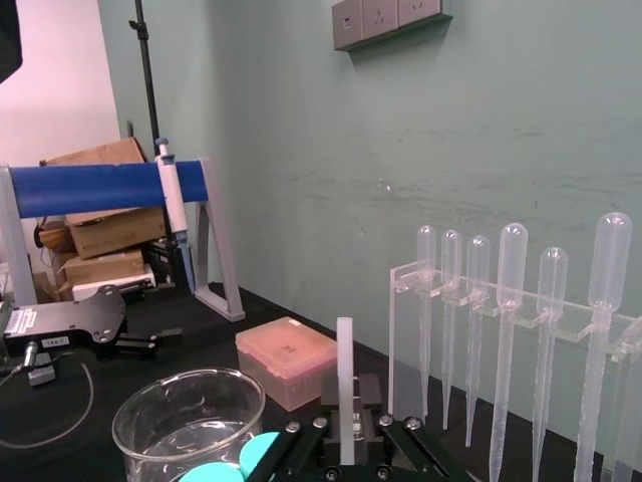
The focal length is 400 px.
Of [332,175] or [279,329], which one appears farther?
[332,175]

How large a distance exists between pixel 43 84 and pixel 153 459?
2545mm

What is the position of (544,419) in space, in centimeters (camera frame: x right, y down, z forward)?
(13.2, 10.4, 23.6)

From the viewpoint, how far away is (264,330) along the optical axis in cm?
51.2

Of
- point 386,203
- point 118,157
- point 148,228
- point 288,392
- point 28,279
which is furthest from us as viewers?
point 148,228

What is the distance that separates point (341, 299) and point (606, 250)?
0.841 m

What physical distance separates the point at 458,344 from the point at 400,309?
18.11 inches

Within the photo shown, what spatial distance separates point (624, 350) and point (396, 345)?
0.502 ft

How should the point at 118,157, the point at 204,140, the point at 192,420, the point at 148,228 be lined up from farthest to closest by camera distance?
the point at 148,228 → the point at 118,157 → the point at 204,140 → the point at 192,420

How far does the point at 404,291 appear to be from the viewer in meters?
0.300

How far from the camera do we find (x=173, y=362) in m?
0.548

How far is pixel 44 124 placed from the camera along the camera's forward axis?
83.51 inches

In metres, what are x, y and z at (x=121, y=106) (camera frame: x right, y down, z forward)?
(-1.150, -0.796, 2.221)

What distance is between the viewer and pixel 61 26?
82.18 inches

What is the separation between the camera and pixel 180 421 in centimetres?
29.7

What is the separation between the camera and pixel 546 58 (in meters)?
0.560

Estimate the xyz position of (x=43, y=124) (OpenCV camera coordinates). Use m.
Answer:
(-1.525, -0.669, 2.121)

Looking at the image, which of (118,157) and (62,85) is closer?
(118,157)

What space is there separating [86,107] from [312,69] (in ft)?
6.172

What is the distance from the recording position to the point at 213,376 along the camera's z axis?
301 mm

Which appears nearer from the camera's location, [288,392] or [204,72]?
[288,392]

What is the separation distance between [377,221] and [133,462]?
713 millimetres

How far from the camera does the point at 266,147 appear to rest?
3.789ft
